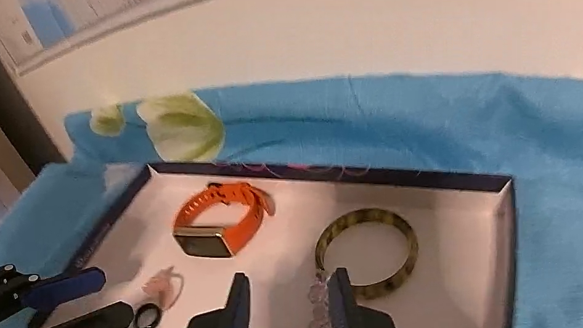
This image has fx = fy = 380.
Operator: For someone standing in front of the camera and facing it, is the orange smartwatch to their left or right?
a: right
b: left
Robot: a
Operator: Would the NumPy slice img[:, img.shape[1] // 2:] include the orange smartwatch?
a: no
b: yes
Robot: a
